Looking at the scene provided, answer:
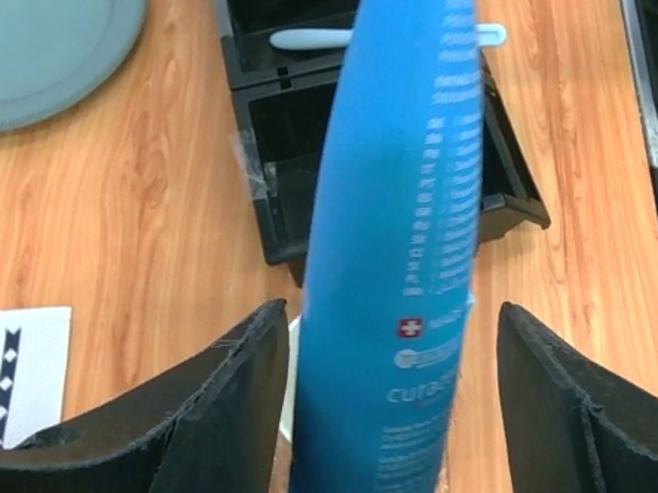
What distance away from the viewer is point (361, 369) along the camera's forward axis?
0.097 metres

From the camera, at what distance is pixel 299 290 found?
43.9 cm

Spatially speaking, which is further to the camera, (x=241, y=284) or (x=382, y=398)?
(x=241, y=284)

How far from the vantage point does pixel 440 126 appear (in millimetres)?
81

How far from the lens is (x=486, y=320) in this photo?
0.418m

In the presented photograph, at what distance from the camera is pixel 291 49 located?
50.3 cm

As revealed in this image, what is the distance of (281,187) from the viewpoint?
462 millimetres

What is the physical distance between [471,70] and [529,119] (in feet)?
1.376

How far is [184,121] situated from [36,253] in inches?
5.52

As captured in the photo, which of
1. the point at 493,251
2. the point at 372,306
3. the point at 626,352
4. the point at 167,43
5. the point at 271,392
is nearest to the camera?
the point at 372,306

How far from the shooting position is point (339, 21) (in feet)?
1.690

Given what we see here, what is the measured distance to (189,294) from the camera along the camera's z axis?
445 mm

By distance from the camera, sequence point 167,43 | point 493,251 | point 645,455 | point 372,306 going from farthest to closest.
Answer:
point 167,43
point 493,251
point 372,306
point 645,455

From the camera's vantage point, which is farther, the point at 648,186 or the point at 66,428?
the point at 648,186

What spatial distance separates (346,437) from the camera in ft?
0.337

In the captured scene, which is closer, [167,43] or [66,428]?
[66,428]

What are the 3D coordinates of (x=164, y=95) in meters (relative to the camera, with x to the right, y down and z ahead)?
(-0.125, -0.116, 0.509)

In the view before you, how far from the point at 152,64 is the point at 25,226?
0.511ft

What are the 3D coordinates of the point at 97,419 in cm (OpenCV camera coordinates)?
(-3.0, 2.2, 8.7)

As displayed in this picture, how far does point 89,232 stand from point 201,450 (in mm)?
414

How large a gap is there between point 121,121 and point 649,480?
0.496 m

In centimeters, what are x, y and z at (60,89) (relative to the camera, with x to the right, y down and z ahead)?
(-19.9, -11.7, 50.0)

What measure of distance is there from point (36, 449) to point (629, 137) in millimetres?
474
